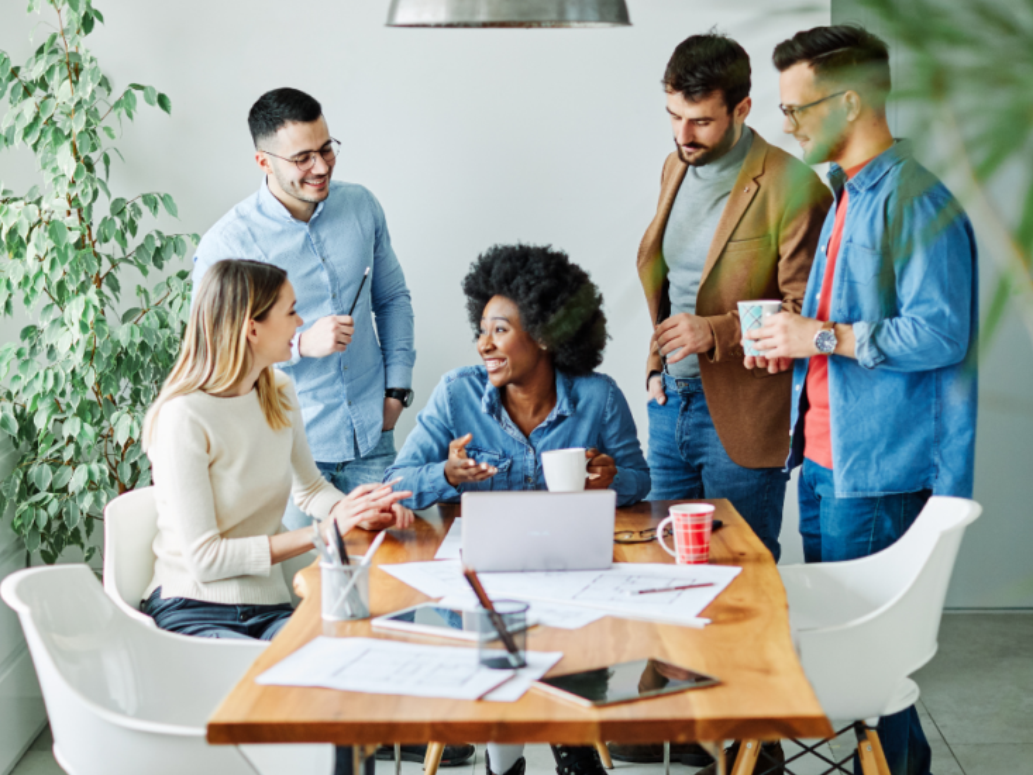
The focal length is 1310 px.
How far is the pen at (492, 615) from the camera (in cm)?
194.9
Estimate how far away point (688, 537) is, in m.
2.46
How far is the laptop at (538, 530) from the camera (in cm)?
235.7
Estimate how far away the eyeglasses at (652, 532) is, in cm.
269.8
